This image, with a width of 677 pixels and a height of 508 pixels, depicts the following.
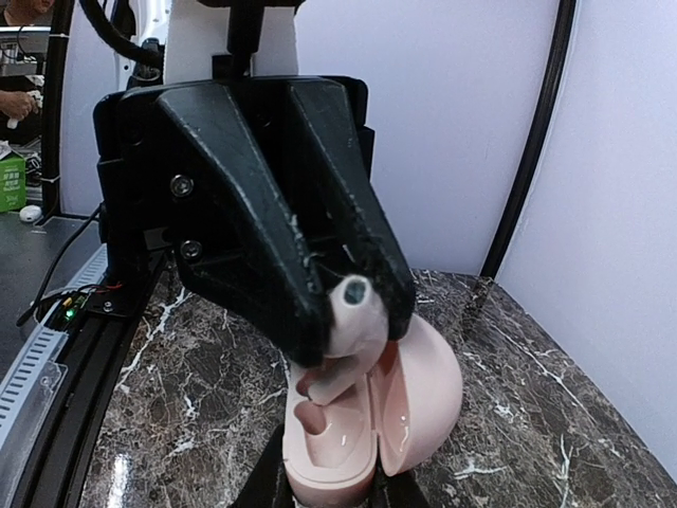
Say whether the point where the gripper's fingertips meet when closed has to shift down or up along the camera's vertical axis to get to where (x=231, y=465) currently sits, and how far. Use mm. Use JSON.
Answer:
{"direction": "down", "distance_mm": 132}

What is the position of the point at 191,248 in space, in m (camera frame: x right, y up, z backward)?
(-0.043, 0.002, -0.110)

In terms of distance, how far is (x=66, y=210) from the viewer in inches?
24.16

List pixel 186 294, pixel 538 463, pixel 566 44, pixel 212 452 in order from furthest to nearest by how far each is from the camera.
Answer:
pixel 566 44, pixel 186 294, pixel 538 463, pixel 212 452

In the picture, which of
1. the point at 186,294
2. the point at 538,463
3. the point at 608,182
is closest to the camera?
the point at 538,463

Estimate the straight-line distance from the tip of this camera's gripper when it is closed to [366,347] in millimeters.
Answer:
41

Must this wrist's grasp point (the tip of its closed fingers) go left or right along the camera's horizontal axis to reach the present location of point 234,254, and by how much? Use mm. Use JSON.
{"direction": "left", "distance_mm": 30}

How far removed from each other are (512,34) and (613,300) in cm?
58.1

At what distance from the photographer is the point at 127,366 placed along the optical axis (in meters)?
0.341

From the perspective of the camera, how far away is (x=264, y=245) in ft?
0.226

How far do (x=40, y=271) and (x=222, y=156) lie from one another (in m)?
0.545

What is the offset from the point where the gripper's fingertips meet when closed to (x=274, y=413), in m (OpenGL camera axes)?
(-0.055, -0.109, -0.249)

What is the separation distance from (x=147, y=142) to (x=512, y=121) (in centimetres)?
81.8

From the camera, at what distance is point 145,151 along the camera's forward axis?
98 millimetres

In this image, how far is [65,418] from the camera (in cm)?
25.5

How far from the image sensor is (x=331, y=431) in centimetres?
7.7

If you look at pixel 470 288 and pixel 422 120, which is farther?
pixel 470 288

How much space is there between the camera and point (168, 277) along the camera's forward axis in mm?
521

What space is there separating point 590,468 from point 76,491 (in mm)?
546

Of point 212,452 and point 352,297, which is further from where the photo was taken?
point 212,452

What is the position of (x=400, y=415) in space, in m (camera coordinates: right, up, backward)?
(0.014, -0.032, -0.067)

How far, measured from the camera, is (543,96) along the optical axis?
2.235 ft

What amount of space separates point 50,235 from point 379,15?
0.726 m

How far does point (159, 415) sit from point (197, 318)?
16.7 cm

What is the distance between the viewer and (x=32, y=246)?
479 mm

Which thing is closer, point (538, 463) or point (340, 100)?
point (340, 100)

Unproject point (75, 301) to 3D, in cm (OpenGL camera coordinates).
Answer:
(-33.7, -6.1, -40.0)
